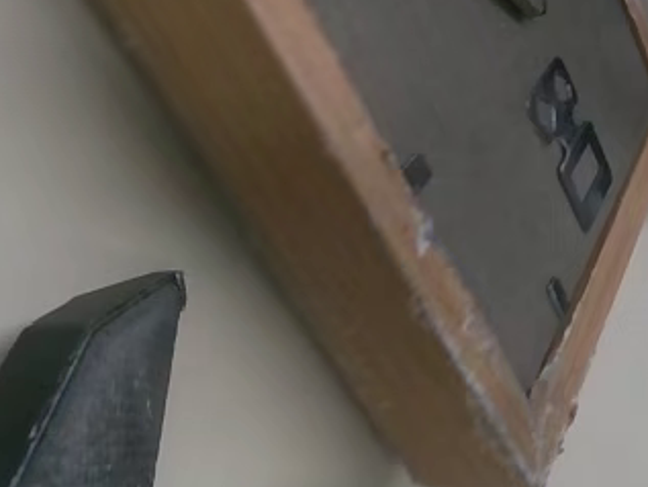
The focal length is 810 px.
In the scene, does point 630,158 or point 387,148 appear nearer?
point 387,148

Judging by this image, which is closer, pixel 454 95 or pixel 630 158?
pixel 454 95

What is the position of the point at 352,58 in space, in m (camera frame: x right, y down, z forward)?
(0.004, -0.023, 0.102)

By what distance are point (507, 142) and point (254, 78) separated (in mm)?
54

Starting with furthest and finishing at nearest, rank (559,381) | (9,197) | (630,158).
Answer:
(630,158) → (559,381) → (9,197)

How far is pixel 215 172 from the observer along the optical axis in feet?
0.37

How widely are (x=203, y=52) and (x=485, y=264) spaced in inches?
1.99

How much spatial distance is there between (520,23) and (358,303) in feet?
0.22

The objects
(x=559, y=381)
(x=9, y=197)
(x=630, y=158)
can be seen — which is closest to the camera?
(x=9, y=197)

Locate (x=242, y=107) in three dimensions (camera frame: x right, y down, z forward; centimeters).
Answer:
(-1.0, -1.6, 9.8)

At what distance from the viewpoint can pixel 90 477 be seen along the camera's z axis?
0.07 metres

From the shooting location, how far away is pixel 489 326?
11.3 cm

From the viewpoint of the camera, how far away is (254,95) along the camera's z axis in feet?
0.31

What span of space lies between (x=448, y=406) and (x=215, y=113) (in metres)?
0.05

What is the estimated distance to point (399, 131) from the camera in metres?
0.11

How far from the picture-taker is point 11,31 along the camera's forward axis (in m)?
0.10

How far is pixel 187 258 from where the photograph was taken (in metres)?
0.11

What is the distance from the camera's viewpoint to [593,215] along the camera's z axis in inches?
6.27

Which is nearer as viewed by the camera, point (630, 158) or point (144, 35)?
point (144, 35)

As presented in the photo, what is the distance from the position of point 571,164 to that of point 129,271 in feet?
0.30

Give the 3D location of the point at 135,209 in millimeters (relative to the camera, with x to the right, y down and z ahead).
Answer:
(-24, -4, 103)

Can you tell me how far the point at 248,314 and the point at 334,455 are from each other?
2.7cm

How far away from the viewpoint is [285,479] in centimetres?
11.4
